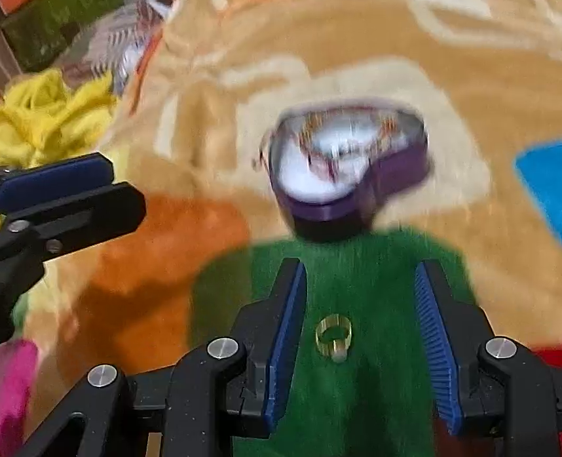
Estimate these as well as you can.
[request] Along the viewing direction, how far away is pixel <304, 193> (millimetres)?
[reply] 213
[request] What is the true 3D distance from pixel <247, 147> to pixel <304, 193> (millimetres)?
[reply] 107
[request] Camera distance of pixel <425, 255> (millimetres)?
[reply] 193
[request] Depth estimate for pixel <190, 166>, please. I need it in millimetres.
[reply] 299
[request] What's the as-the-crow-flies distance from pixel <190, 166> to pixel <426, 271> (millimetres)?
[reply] 228
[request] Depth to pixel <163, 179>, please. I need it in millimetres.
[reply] 278
